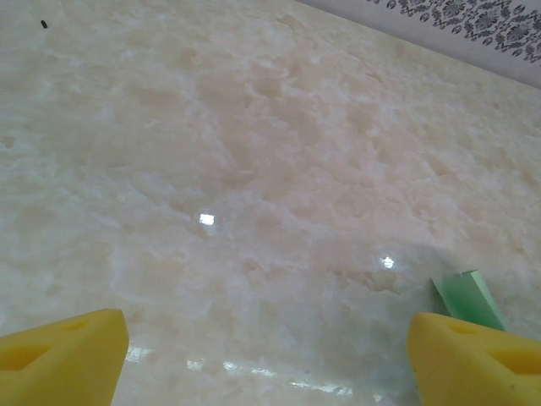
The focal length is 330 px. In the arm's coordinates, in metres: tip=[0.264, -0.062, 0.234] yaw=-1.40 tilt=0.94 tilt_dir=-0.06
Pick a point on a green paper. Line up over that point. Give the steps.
Green paper: at (468, 300)
Where the gripper would land: (187, 353)
Offset right in the image ≈ 0.276 m
Offset up in the image ≈ 0.053 m
Image right, in the arm's axes = (cos(yaw), sin(yaw)) = (cos(-1.40), sin(-1.40)) = (0.170, -0.985)
Image up, in the arm's axes = (-sin(yaw), cos(yaw)) = (0.985, 0.170)
Move = offset right × image right + offset up × image up = 0.276 × (0.170, -0.985) + 0.053 × (0.985, 0.170) = (0.099, -0.263) m
New position = tip + move = (0.264, -0.062) + (0.099, -0.263) = (0.363, -0.325) m
Distance to move = √(0.099² + (-0.263)²) = 0.281 m
Lined up before moving (within 0.02 m)? 0.281 ≥ 0.02, so no
